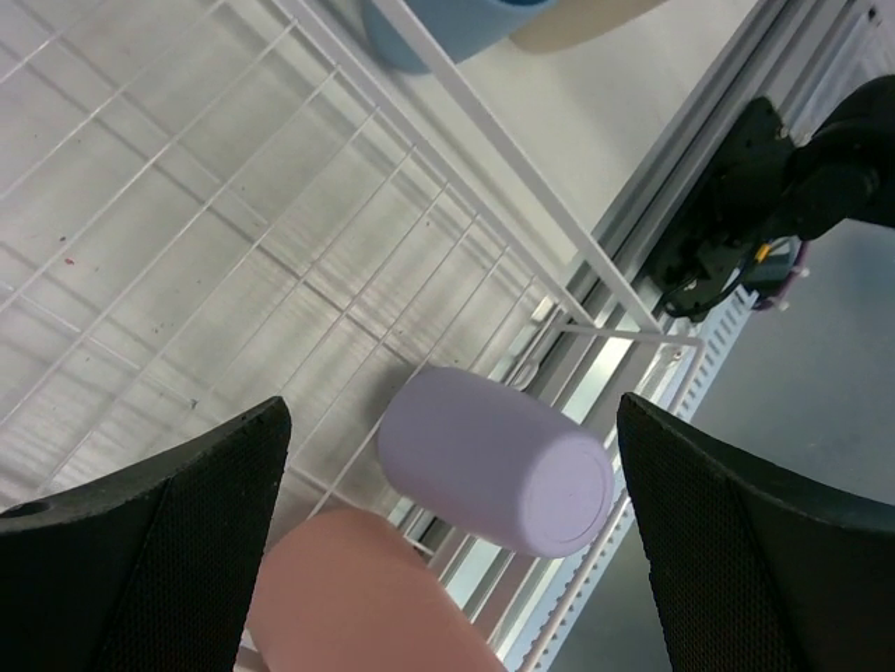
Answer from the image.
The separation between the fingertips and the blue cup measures 18.2 centimetres.
